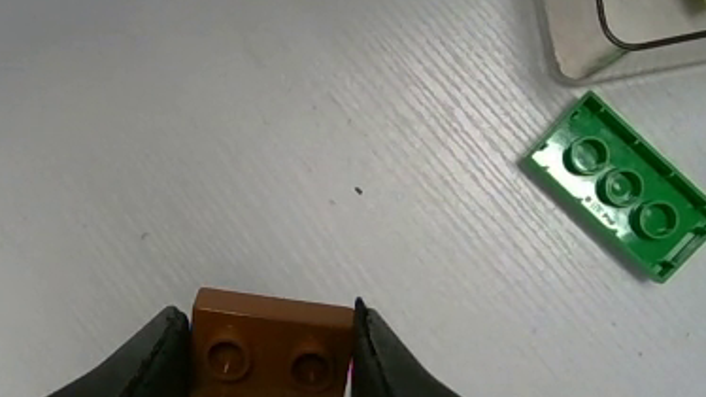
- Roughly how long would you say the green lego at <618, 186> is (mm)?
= 64
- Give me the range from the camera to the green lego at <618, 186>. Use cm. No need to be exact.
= 26
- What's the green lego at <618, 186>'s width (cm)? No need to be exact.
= 3
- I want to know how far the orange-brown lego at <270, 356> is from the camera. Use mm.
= 140
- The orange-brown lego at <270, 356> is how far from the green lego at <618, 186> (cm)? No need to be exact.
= 17
